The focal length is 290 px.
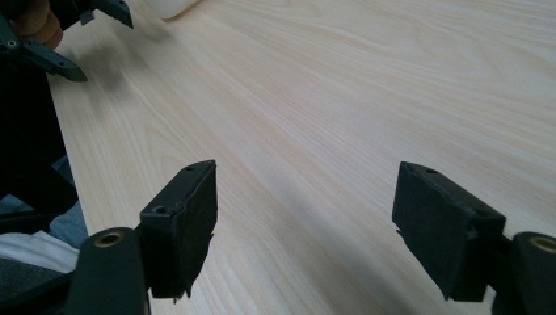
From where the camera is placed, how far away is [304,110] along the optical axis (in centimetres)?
18.3

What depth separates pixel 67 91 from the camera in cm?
32.7

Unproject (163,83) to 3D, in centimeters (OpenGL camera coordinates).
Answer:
(-10.5, 6.8, -26.1)

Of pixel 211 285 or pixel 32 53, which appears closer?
pixel 211 285

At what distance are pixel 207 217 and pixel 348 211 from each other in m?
0.076

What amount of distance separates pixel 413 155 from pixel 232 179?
10.1 cm

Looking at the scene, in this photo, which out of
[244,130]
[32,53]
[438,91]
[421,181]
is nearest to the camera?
[421,181]

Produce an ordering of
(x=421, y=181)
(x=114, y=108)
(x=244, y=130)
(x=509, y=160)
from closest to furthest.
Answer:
(x=421, y=181), (x=509, y=160), (x=244, y=130), (x=114, y=108)

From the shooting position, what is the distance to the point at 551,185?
0.115 meters

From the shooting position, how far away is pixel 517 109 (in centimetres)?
13.6

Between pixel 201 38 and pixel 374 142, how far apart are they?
21.2 centimetres

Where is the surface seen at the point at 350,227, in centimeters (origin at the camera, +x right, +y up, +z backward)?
(3.4, -3.3, -13.4)

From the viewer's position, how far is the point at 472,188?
0.409 feet

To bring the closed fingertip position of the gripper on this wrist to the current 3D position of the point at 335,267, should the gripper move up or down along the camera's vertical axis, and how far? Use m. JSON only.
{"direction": "down", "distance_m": 0.043}

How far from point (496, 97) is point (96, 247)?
0.585 feet

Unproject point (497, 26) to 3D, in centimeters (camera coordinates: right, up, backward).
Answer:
(12.9, 7.6, -16.6)

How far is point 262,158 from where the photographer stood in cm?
17.4

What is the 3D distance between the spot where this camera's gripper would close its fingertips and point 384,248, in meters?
0.052

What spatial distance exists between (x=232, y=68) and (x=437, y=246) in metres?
0.203

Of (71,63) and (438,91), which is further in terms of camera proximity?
(71,63)

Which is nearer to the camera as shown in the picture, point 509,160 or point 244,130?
point 509,160

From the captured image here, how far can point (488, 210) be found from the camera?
66 millimetres

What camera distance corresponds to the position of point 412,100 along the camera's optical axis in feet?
0.525

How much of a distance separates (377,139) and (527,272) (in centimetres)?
10.5

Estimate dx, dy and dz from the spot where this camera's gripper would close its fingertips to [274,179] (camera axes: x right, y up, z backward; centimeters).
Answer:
(-1.0, -0.6, -5.1)

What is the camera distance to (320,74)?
0.196 metres

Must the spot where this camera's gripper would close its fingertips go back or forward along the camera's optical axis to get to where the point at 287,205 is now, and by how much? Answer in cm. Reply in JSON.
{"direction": "forward", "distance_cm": 3.9}
